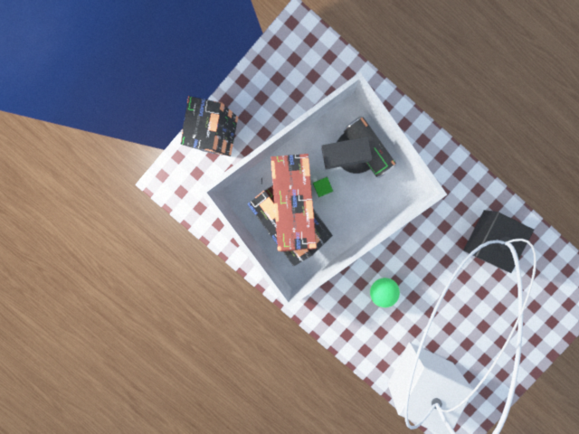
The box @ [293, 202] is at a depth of 83.0 centimetres.
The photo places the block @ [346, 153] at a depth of 85.7 centimetres.
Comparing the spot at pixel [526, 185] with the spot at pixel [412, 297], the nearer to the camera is the spot at pixel [412, 297].
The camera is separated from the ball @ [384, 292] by 91.7 centimetres.
